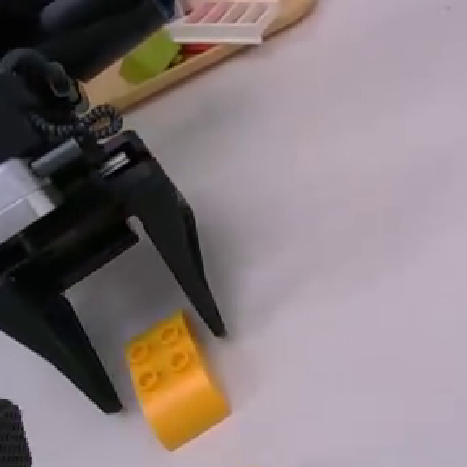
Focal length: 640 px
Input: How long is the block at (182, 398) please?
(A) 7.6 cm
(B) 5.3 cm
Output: B
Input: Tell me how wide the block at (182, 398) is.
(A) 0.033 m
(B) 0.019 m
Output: A
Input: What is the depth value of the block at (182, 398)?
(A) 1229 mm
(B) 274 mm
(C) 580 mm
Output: B
